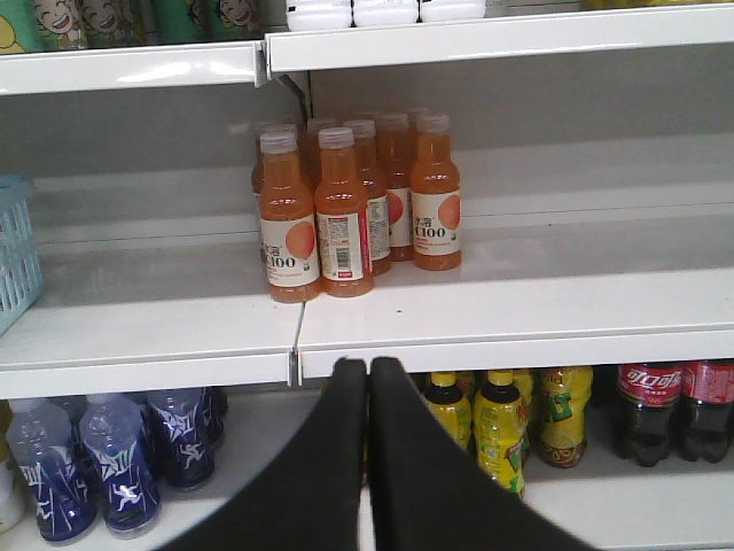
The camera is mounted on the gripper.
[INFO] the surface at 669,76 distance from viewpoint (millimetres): 814
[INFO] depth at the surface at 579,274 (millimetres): 705
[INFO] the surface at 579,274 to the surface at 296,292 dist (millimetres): 350
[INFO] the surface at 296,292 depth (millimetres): 677
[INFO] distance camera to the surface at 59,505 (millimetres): 721
